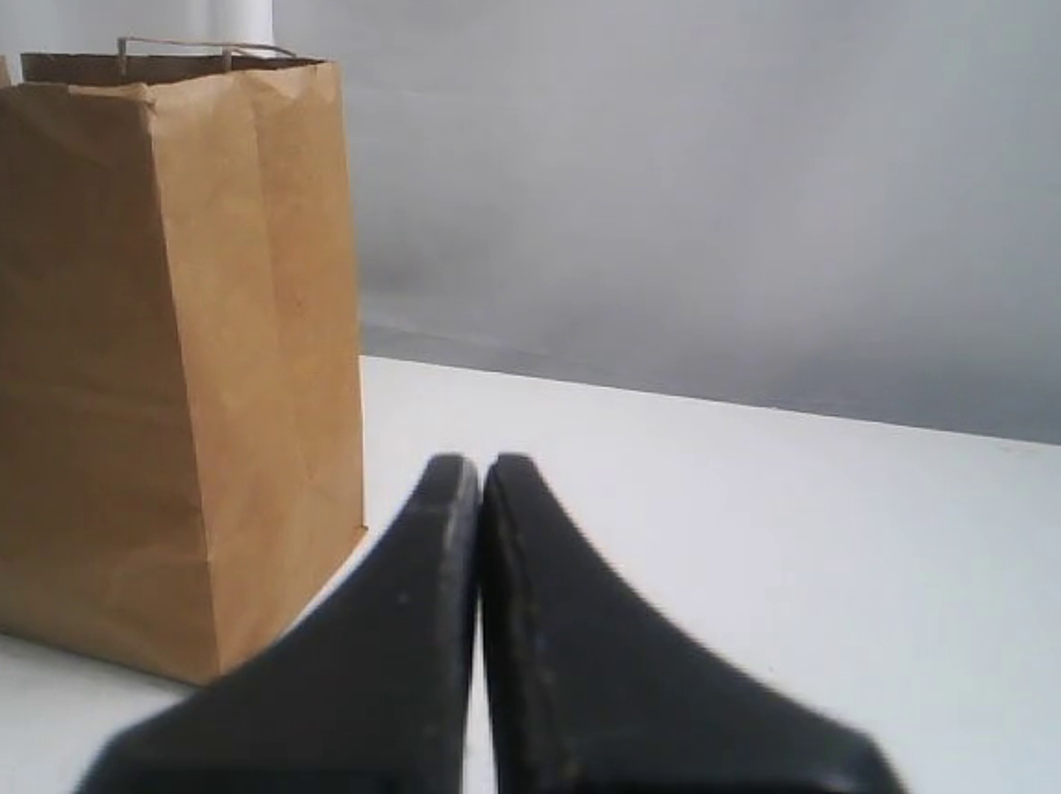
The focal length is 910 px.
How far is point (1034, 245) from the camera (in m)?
0.70
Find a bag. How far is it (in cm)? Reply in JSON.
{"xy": [121, 391], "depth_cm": 38.2}
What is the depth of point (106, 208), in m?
0.35
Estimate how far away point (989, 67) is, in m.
0.67
